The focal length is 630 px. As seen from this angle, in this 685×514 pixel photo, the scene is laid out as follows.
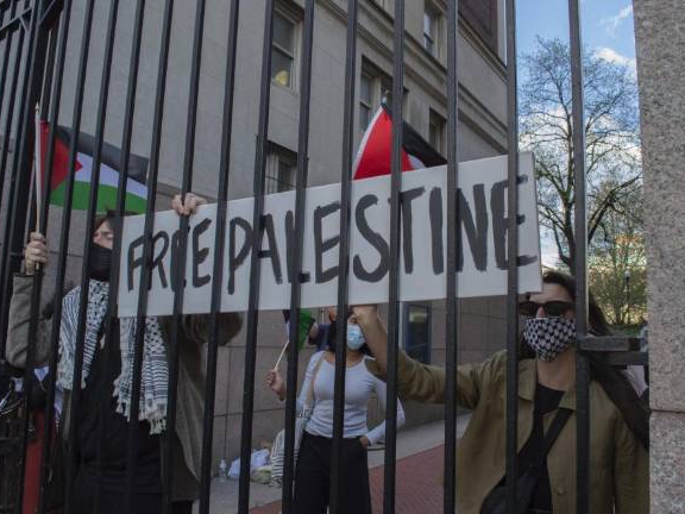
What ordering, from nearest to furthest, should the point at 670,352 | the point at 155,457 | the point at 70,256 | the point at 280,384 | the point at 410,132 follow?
the point at 670,352 → the point at 410,132 → the point at 155,457 → the point at 280,384 → the point at 70,256

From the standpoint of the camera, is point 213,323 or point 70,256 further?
point 70,256

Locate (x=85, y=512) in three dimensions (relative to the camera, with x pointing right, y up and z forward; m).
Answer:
(-1.17, -1.16, 2.91)

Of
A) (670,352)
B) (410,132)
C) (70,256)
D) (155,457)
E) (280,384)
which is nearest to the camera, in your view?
(670,352)

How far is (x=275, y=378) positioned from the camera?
4.77m

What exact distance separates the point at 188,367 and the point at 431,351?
11.0m

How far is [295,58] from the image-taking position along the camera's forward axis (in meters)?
11.1

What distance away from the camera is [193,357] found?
2.93m

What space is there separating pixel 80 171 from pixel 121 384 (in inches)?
43.6

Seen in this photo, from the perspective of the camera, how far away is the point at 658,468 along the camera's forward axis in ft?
4.42

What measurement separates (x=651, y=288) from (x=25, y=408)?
2667mm

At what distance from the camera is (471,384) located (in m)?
2.77

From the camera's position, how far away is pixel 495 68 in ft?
59.7

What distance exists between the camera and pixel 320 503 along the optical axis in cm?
465

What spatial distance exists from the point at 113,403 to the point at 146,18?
21.0 feet

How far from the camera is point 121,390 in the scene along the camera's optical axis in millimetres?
2802

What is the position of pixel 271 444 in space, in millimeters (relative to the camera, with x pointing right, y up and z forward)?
(-1010, -2677, 9083)

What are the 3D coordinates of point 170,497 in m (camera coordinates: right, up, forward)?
(-0.63, -0.88, 2.33)

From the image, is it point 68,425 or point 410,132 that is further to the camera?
point 68,425

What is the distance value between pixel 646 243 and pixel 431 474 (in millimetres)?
8055

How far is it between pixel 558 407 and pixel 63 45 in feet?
9.16

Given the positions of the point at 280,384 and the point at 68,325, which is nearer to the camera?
the point at 68,325

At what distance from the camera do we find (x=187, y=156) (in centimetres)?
245
